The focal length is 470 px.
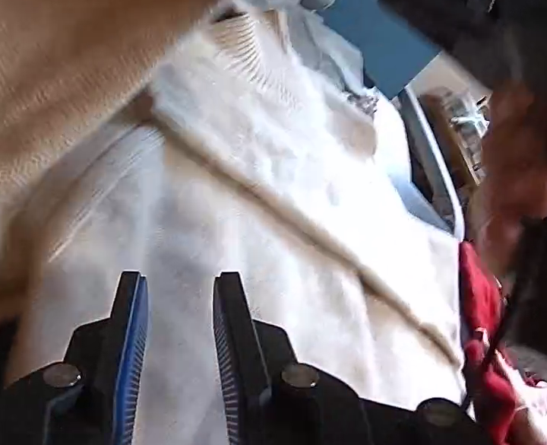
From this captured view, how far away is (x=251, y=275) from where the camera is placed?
22.6 cm

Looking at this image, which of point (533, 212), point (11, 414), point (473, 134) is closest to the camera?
point (11, 414)

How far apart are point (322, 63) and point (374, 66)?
37.0cm

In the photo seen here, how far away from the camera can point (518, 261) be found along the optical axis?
0.12 m

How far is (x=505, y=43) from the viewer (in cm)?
13.6

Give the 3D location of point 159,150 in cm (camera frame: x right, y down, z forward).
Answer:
(-5.3, -3.3, 21.1)

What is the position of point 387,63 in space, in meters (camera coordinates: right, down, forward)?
(0.303, -0.392, 1.128)

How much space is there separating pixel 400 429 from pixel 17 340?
10.9 cm

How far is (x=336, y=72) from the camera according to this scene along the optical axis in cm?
83.7

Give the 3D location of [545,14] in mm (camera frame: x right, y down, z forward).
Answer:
(94, -62, 125)

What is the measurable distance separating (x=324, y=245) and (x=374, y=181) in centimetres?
17.8

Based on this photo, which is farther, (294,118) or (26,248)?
(294,118)

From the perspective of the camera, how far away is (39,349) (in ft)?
0.40

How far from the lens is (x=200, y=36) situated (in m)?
0.30

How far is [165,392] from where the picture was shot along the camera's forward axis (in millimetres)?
155

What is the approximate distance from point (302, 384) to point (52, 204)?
118 millimetres

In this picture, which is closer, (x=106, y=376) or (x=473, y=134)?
(x=106, y=376)

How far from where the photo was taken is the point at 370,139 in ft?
1.59

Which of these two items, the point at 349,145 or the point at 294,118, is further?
the point at 349,145

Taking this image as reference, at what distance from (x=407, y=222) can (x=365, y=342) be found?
21.8 centimetres

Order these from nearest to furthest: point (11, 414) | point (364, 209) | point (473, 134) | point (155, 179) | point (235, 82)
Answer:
1. point (11, 414)
2. point (155, 179)
3. point (235, 82)
4. point (364, 209)
5. point (473, 134)

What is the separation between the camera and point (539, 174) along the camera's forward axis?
115mm

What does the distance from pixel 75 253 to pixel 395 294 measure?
25.0 cm
